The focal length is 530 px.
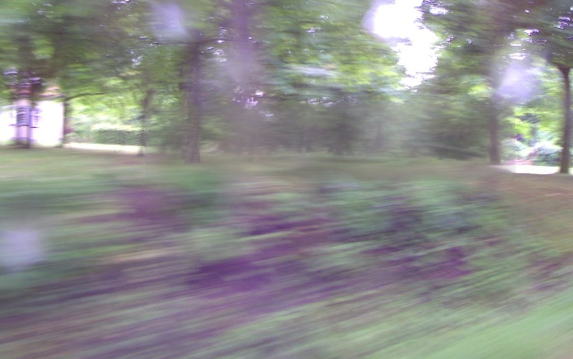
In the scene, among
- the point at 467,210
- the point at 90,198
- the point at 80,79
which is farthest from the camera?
the point at 80,79

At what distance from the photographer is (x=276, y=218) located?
604 cm

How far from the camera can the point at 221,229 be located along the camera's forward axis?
5347 mm

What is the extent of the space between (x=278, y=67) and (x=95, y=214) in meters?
26.7

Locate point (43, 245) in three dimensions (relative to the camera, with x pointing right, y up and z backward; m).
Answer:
(-2.01, -0.52, -4.44)

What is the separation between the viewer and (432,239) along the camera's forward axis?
6936 millimetres

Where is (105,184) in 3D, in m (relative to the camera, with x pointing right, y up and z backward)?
(-2.04, -0.05, -6.02)

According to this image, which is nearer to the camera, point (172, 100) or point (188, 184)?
point (172, 100)

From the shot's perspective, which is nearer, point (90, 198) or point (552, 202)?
point (90, 198)

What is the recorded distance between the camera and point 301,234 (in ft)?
18.8

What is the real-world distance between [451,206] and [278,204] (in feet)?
9.24

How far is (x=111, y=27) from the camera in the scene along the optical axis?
4.96 m

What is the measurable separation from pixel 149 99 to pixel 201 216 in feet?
92.9

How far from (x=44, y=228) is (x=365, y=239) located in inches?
143

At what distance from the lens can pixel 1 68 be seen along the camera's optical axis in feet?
78.8

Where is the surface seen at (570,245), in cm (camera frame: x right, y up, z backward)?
(402, -89, -742)

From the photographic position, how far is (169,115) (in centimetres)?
484

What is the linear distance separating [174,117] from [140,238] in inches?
44.6

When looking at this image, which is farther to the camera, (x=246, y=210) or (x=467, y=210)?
(x=467, y=210)

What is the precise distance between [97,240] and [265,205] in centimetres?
212

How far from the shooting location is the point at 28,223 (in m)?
4.57

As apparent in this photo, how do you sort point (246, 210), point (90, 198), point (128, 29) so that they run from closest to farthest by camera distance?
point (128, 29)
point (90, 198)
point (246, 210)

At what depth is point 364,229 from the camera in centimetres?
642
